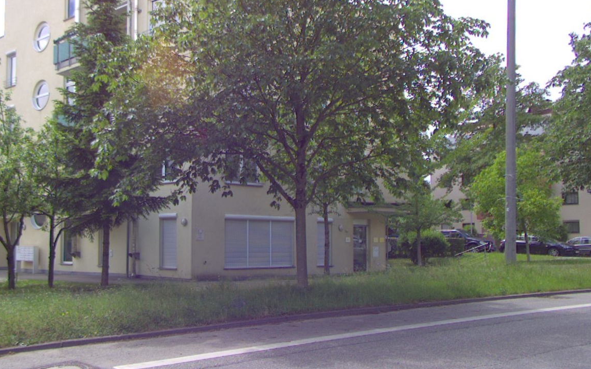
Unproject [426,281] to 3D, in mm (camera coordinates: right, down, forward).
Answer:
(3141, 2289, 12902)

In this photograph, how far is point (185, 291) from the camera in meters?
10.8

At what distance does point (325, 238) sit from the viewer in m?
23.3

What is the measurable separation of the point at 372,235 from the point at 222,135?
15.5 metres

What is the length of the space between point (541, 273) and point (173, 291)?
10406 mm

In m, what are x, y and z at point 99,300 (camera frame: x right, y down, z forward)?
(-3.72, 2.13, 9.13)

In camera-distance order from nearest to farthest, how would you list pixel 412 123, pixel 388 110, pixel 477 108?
1. pixel 388 110
2. pixel 412 123
3. pixel 477 108

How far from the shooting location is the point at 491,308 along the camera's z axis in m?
10.3

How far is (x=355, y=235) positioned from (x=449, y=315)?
16.4 meters

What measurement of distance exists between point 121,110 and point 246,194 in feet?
39.7

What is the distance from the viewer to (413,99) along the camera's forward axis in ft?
37.6

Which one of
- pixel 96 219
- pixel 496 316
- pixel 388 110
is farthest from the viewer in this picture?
pixel 96 219

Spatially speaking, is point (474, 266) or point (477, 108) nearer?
point (474, 266)

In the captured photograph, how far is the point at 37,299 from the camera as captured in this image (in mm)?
9281

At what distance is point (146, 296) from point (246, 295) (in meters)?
2.03

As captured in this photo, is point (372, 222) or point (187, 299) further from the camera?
point (372, 222)

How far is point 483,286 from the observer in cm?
1292

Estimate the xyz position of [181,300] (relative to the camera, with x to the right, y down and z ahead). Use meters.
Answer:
(-2.10, 2.07, 9.07)

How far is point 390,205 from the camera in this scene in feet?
79.2

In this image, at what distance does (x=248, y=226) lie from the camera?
2059 cm

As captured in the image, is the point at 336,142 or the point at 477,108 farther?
the point at 477,108

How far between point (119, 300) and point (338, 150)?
7.34m

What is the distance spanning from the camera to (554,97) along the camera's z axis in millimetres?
20113
